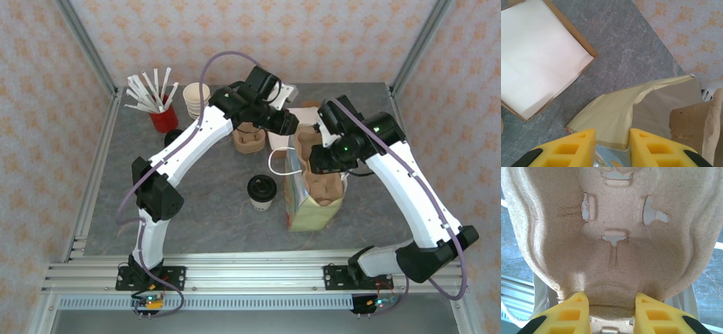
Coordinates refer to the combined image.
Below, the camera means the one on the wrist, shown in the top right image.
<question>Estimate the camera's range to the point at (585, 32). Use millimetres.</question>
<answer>391 millimetres.</answer>
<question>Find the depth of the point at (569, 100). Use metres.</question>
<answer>0.332 metres.</answer>
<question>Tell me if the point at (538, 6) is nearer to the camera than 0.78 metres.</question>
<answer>Yes.</answer>
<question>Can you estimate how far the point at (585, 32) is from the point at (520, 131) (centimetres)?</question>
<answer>29.4 centimetres.</answer>
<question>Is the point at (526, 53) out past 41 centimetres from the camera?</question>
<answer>No.</answer>
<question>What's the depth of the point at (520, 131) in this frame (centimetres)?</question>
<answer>27.5 centimetres.</answer>
